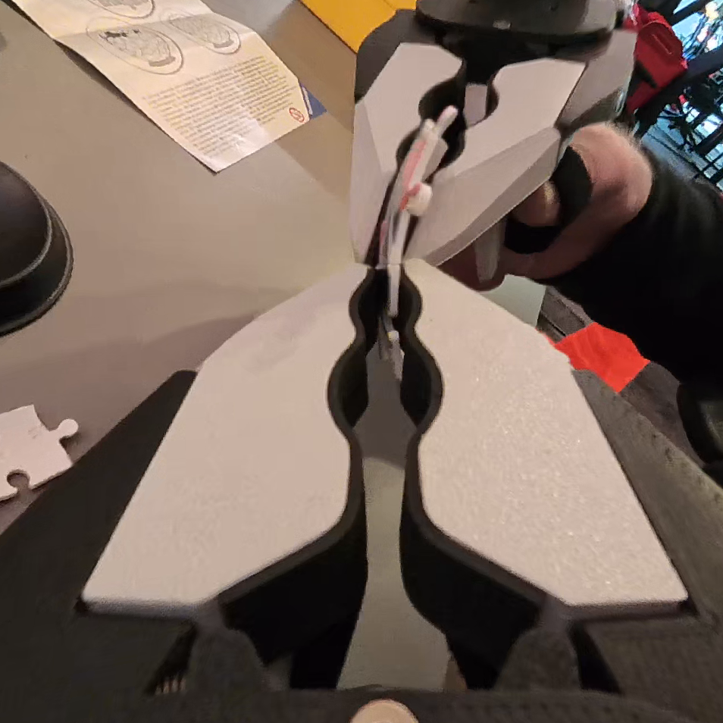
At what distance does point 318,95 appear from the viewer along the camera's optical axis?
0.432 metres

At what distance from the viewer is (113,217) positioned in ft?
0.850

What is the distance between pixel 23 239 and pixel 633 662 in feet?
0.729

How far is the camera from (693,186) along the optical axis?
1.028 ft

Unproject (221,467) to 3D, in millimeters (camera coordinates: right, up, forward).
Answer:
(-17, -13, 80)

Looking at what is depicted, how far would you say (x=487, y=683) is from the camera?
229 millimetres

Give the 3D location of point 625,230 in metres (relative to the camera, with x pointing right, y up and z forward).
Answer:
(0.132, 0.066, 0.292)

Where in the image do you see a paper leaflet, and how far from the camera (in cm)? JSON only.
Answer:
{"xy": [164, 48], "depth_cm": 34.5}

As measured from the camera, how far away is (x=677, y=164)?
14.756ft

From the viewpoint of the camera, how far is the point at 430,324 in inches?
4.08

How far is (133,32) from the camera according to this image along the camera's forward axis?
1.122 ft

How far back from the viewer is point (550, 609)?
64 millimetres
